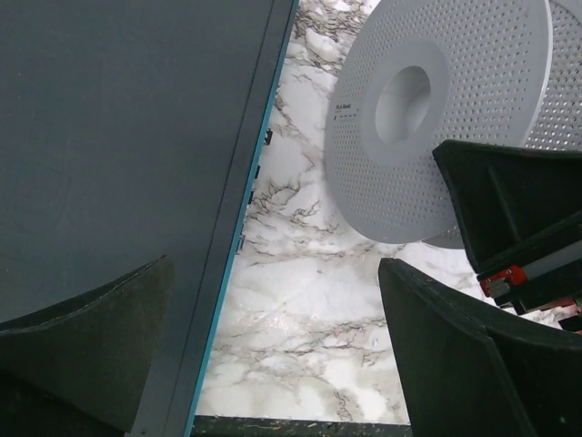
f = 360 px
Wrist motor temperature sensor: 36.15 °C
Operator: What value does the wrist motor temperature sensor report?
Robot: 36.15 °C
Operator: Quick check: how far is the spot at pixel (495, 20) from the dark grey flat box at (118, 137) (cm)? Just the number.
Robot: 24.6
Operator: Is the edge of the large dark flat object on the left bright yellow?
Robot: No, it is blue.
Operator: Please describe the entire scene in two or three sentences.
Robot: A large dark grey flat object with a blue edge lies on the left of a white surface with marble-like veining. At the upper right there is a light grey, perforated round object resembling a spool, with a round hollow at its centre. Black gripper parts are visible along the lower and right-hand portions of the view.
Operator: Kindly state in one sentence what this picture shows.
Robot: The picture shows a close view from a gripper of a dark flat object and a grey perforated disc-shaped item on a marble-patterned surface.
